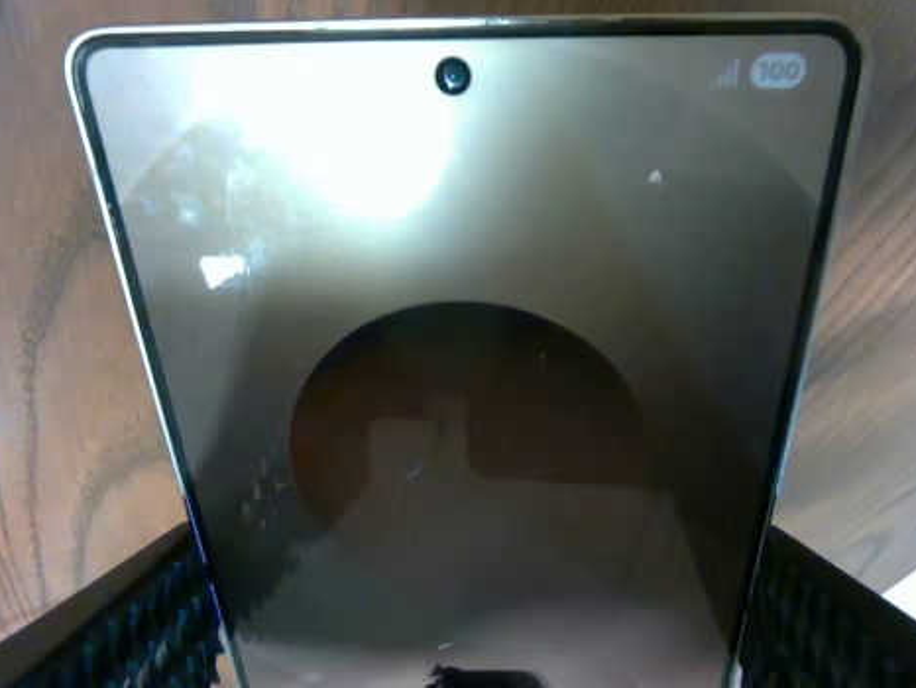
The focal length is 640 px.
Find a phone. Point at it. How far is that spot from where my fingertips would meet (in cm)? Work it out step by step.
Where the fingertips would meet: pixel (484, 561), depth ~ 9.5 cm
Phone: pixel (470, 223), depth ~ 7.0 cm
Ahead = object depth - fingertip depth = 7.0 - 9.5 = -2.5 cm
Right of the fingertips ~ -0.1 cm
Down from the fingertips ~ -4.6 cm
Distance = sqrt(ahead**2 + right**2 + down**2) = sqrt((-2.5)**2 + (-0.1)**2 + (-4.6)**2) = 5.2 cm
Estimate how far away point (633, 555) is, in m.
0.090
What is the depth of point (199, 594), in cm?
8.6
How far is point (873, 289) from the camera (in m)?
0.264
